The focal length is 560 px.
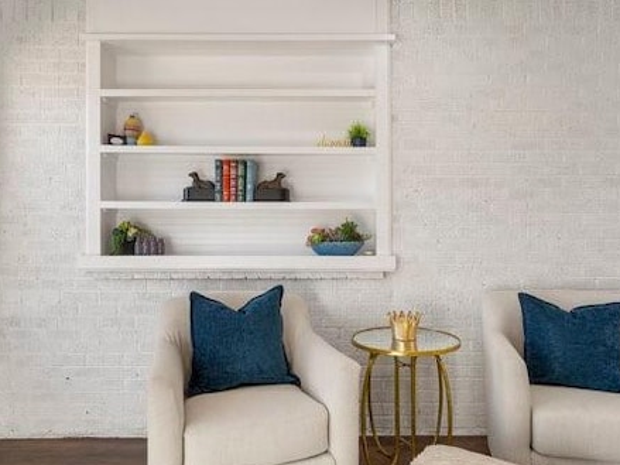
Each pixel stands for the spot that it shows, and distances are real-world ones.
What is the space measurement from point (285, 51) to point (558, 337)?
208 cm

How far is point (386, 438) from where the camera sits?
3027 millimetres

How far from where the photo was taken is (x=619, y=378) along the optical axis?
238 cm

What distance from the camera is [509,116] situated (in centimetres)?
301

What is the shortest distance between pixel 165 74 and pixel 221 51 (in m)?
0.35

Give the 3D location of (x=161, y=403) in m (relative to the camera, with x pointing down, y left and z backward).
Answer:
(0.58, 0.50, -1.93)

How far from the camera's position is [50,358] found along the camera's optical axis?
3118 millimetres

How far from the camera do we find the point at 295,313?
273cm

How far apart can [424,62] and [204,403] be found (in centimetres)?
208

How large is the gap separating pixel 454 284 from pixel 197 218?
1.49 meters

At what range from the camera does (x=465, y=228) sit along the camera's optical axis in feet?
9.96

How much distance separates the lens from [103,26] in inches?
120

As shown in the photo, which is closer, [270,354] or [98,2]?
[270,354]

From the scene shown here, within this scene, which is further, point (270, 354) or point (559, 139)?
point (559, 139)

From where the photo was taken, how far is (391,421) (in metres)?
3.07

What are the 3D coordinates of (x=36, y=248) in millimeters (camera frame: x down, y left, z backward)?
(84, 1492, -3118)

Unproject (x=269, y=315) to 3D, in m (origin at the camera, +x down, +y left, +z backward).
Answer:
(0.37, 0.18, -2.52)

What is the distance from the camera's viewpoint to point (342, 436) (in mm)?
2075

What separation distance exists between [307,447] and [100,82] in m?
2.20

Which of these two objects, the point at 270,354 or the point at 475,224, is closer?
the point at 270,354

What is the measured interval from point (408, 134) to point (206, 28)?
1.23 metres
